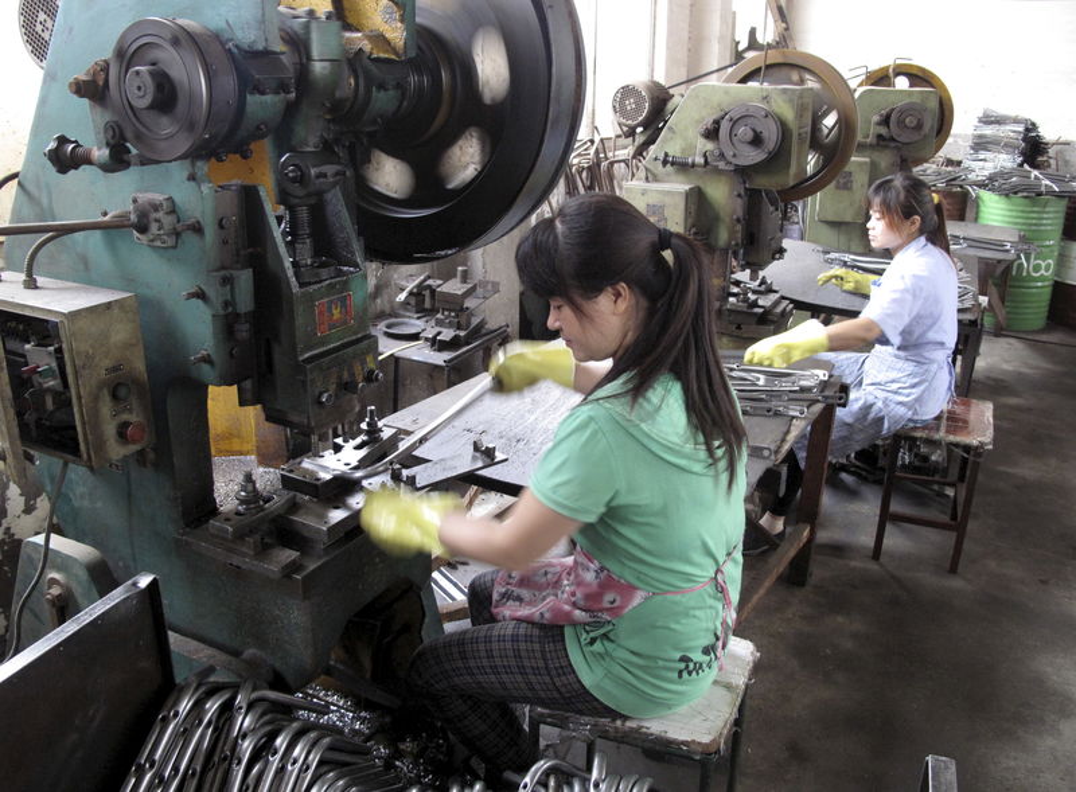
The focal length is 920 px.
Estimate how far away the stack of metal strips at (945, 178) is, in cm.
561.7
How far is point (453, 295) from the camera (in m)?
2.910
